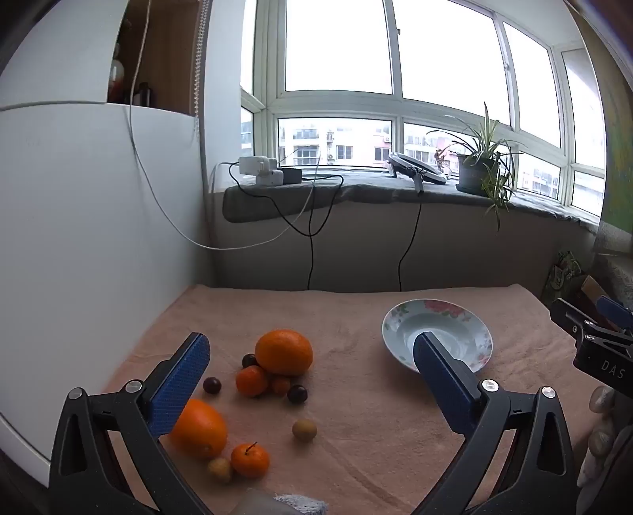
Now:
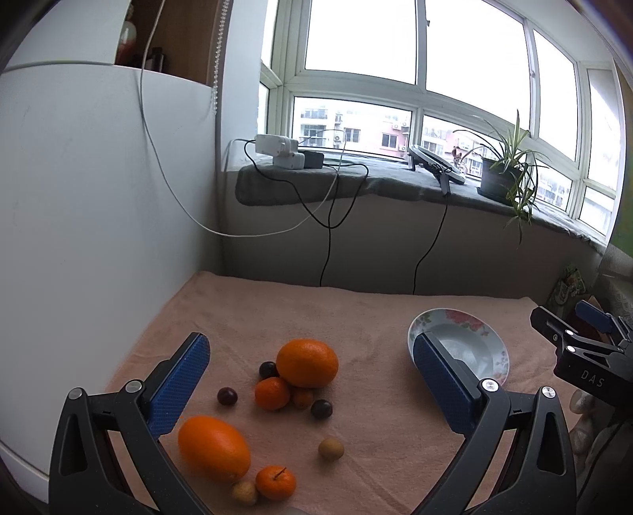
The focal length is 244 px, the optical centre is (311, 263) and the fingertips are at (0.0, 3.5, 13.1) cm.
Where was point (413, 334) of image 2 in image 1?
[388, 324]
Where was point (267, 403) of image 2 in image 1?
[246, 388]
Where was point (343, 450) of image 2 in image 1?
[316, 430]
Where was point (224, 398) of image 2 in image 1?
[208, 386]
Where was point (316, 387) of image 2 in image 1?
[293, 374]
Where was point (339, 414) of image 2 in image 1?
[316, 399]
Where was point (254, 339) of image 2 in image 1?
[240, 338]
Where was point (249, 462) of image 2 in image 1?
[226, 440]
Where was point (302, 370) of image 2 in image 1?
[276, 356]
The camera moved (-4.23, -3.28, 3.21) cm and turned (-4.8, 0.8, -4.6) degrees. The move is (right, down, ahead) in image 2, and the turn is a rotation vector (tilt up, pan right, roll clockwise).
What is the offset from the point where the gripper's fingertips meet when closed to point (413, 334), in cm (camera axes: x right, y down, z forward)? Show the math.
Match in image 1: (388, 324)
Lens distortion: too large to triangulate
Depth ≈ 32.1 cm
Right of the camera ≈ 14.7 cm
Down from the camera ≈ 10.2 cm
Offset = (right, down, depth) − fingertips = (14.7, 10.2, 32.1) − (0.0, 3.5, 13.1) = (14.7, 6.7, 19.0) cm
Between the fingers? no
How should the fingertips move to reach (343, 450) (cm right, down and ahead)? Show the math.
Match in image 1: (316, 430)
Lens distortion: too large to triangulate
Depth ≈ 18.5 cm
Right of the camera ≈ 3.1 cm
Down from the camera ≈ 18.2 cm
Offset = (right, down, depth) − fingertips = (3.1, 18.2, 18.5) − (0.0, 3.5, 13.1) = (3.1, 14.7, 5.4) cm
Between the fingers? no
